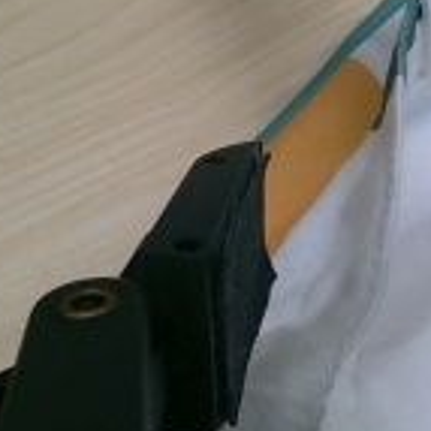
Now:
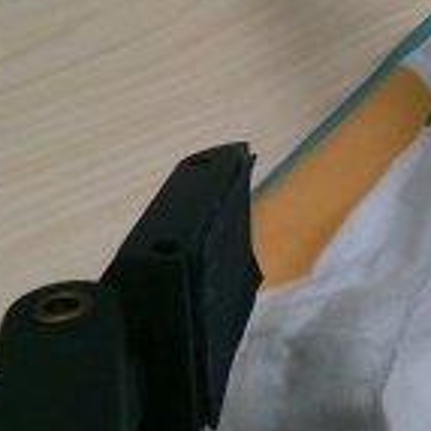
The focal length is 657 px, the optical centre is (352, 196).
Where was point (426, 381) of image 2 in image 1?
[386, 395]
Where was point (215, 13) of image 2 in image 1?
[154, 7]
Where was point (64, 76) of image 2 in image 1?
out of view
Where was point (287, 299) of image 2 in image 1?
hidden
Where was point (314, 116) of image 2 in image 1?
[263, 114]
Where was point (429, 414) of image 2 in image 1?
out of view
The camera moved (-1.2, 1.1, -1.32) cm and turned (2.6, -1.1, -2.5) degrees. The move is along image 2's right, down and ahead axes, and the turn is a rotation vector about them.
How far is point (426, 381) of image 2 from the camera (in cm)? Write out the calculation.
Match in image 1: (386, 395)
Lens distortion: small
Corrected for the turn = (386, 395) rotated by (-2.6, 1.1, 2.5) degrees = (390, 430)
Disparity in y = 430 - 381 = 49 px
Pixels from centre = 430 - 196 = 234 px
Depth = (focal length * move down - pixels from centre * move ahead) / disparity = (657 * 1.1 - 234 * (-1.32)) / 49 = (722.7 - (-308.88)) / 49 = 1031.58 / 49 = 21.1 cm
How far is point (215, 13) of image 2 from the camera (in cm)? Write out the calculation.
Match in image 1: (154, 7)
Lens distortion: small
Corrected for the turn = (154, 7) rotated by (-2.6, 1.1, 2.5) degrees = (178, 32)
Disparity in x = 178 - 215 = -37 px
Pixels from centre = 178 - 352 = -174 px
Depth = (focal length * move right - pixels from centre * move ahead) / disparity = (657 * (-1.2) - (-174) * (-1.32)) / (-37) = (-788.4 - 229.68) / (-37) = -1018.08 / (-37) = 27.5 cm
